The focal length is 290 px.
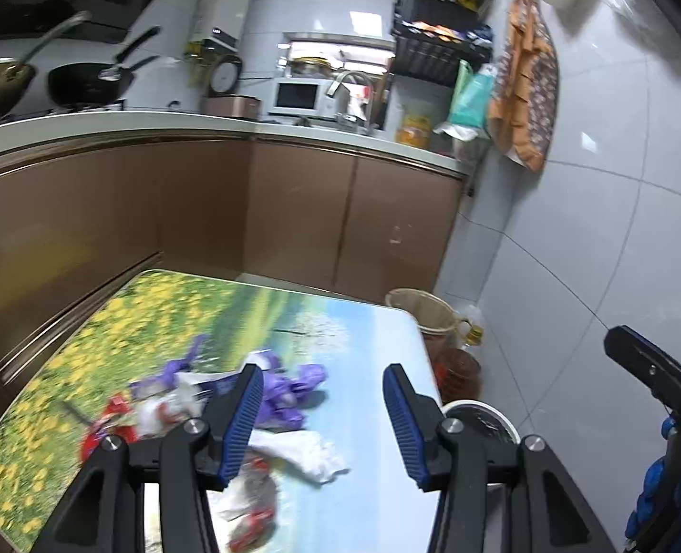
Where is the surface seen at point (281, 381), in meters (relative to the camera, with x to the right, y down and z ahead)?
(-0.062, 0.111, 0.292)

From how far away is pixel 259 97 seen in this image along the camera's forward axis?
152.4 cm

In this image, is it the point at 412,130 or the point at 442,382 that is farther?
the point at 412,130

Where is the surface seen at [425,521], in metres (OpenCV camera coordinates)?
(0.092, 0.247, 0.210)

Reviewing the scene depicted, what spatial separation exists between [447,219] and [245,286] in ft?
3.01

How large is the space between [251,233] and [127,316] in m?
0.95

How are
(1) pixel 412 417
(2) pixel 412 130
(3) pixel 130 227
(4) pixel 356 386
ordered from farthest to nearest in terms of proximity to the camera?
(2) pixel 412 130 → (3) pixel 130 227 → (4) pixel 356 386 → (1) pixel 412 417

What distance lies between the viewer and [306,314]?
516 mm

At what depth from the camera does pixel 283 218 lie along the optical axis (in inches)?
49.56

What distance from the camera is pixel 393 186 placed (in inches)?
45.00

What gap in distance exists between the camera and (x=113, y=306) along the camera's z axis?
414 millimetres

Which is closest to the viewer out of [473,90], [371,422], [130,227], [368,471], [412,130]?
[368,471]

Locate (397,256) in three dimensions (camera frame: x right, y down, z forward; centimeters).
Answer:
(24.9, -8.7, 126.3)

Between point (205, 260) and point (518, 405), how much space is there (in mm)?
1127

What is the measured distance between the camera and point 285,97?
150.4 cm

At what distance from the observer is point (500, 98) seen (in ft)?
2.31

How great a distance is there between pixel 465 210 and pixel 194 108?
155.1cm

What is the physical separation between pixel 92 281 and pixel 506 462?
71.2 centimetres

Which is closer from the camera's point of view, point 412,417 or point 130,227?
point 412,417

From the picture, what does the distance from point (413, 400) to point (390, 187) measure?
1.15 metres

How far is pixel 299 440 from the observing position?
26.4 cm

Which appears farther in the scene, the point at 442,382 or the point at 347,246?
the point at 347,246

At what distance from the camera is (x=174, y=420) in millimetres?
230
